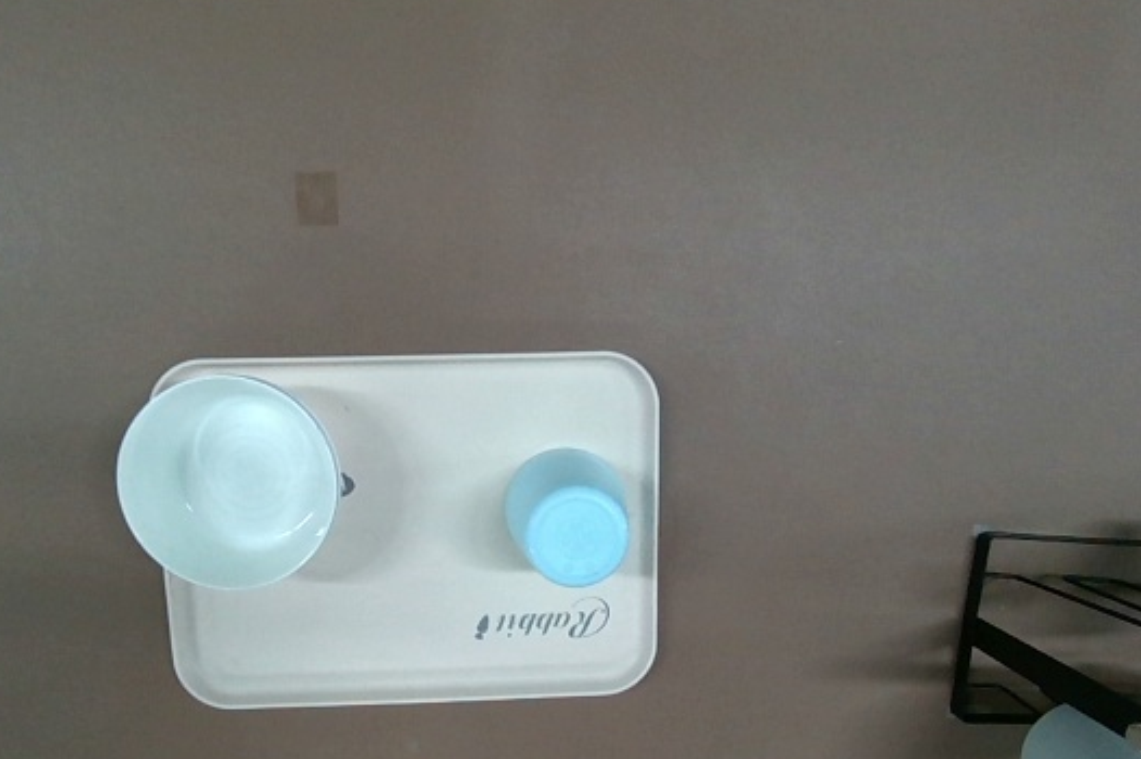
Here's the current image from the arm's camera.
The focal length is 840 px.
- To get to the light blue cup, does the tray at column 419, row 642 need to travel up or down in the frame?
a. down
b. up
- b
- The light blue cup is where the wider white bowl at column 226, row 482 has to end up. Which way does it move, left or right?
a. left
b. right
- b
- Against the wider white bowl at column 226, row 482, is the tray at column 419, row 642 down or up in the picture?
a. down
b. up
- a
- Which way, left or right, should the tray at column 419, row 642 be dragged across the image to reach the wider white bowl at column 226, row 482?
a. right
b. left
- b
